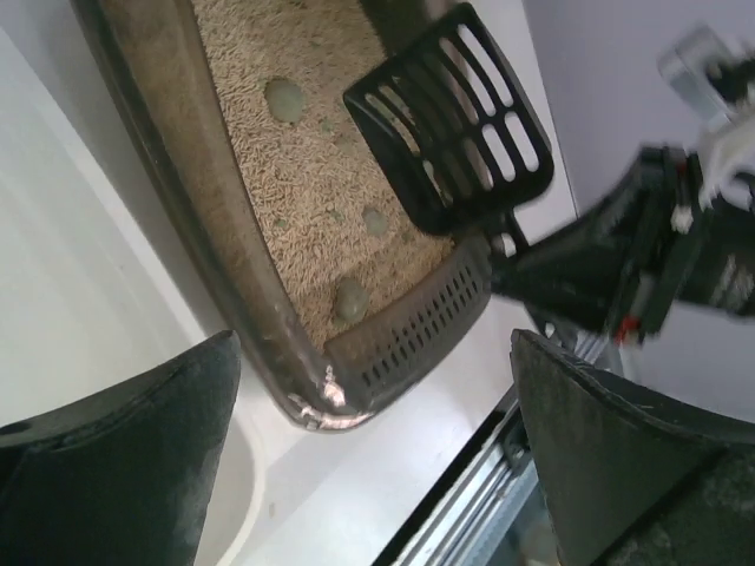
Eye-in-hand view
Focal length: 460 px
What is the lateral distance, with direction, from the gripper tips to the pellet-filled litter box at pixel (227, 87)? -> left 0.100 m
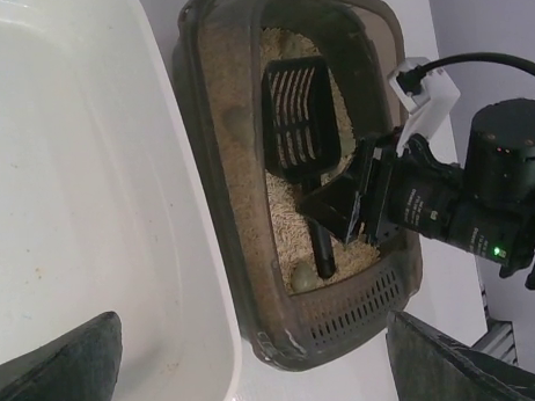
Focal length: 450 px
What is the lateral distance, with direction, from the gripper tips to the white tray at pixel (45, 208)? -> left 0.158 m
